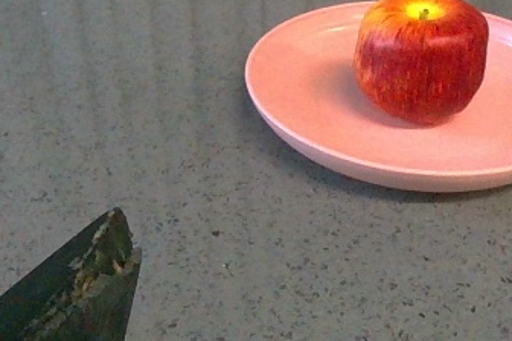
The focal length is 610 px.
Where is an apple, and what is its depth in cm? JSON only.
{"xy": [421, 46], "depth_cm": 29.8}
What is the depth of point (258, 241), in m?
0.263
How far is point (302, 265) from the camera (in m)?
0.251
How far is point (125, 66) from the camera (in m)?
0.405
